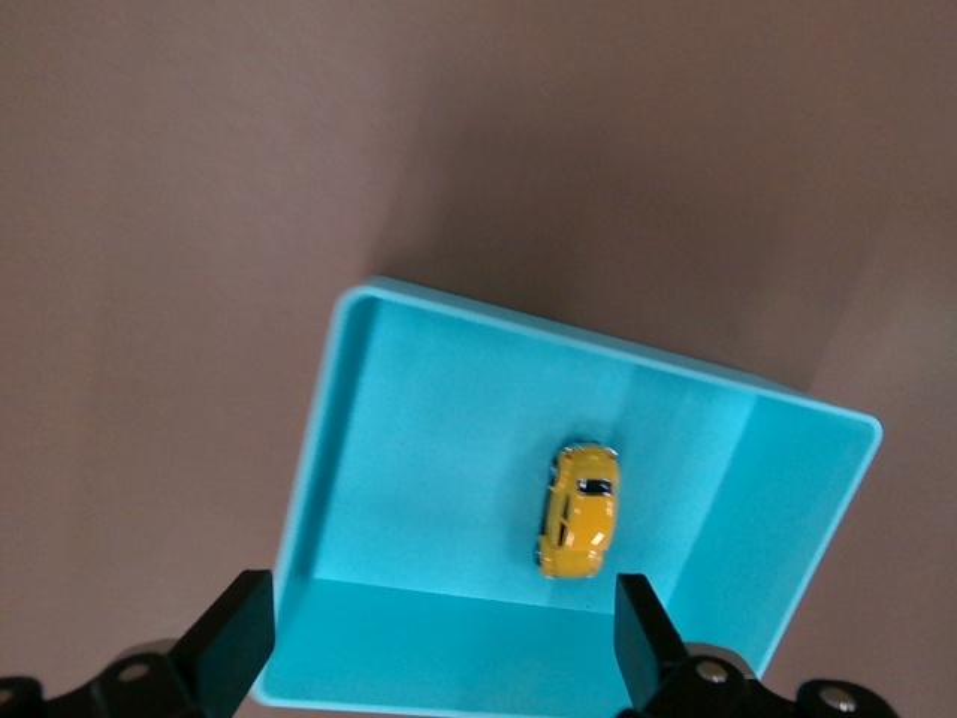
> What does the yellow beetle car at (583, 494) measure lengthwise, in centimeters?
approx. 9.6 centimeters
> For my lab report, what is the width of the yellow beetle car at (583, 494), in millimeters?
approx. 47 millimeters
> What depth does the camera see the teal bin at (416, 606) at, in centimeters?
approx. 41.5 centimeters
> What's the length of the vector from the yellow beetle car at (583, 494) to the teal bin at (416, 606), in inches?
approx. 5.8 inches
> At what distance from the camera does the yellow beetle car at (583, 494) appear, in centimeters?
approx. 39.1 centimeters
